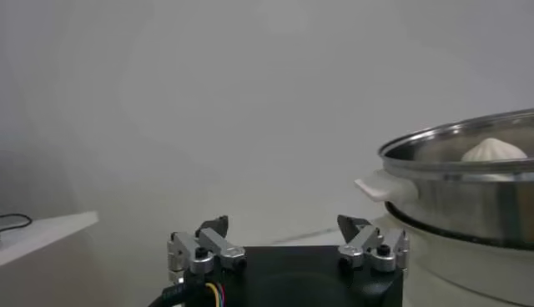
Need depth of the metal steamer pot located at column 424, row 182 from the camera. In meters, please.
It's about 0.267 metres away.
